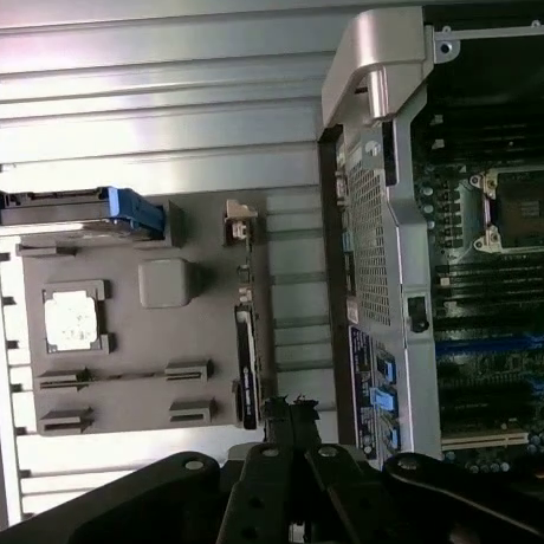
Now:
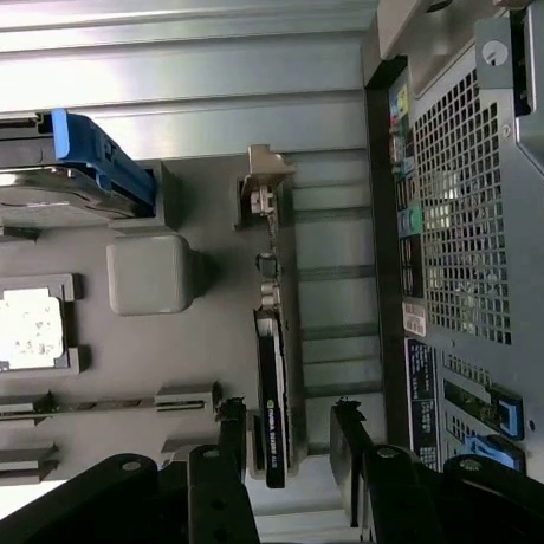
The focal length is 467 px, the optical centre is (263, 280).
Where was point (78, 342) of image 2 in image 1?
[107, 330]
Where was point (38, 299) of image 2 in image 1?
[78, 299]
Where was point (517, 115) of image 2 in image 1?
[387, 185]
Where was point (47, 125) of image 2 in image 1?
[104, 195]
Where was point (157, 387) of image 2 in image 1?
[166, 363]
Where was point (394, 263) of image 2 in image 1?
[340, 270]
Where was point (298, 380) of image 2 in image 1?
[270, 358]
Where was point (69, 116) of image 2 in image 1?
[118, 191]
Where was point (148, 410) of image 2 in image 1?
[160, 380]
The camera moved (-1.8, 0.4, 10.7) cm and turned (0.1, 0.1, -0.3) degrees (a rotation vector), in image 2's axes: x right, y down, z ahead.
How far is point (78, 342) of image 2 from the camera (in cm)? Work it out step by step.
Same point in image 1: (107, 330)
Lens distortion: small
Corrected for the turn = (107, 330) rotated by (-0.1, -0.1, 0.3) degrees = (106, 330)
Disparity in x = 106 − 78 = 28 px
Pixels from centre = 106 − 263 = -157 px
Depth = (focal length × move right − pixels from centre × move ahead) / disparity = (467 × (-1.8) − (-157) × 10.7) / 28 = (-840.6 − (-1679.9)) / 28 = 839.3 / 28 = 30.0 cm
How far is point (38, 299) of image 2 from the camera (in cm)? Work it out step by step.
Same point in image 1: (78, 299)
Lens distortion: small
Corrected for the turn = (78, 299) rotated by (-0.1, -0.1, 0.3) degrees = (77, 299)
Disparity in x = 77 − 38 = 39 px
Pixels from centre = 77 − 263 = -186 px
Depth = (focal length × move right − pixels from centre × move ahead) / disparity = (467 × (-1.8) − (-186) × 10.7) / 39 = (-840.6 − (-1990.2)) / 39 = 1149.6 / 39 = 29.5 cm
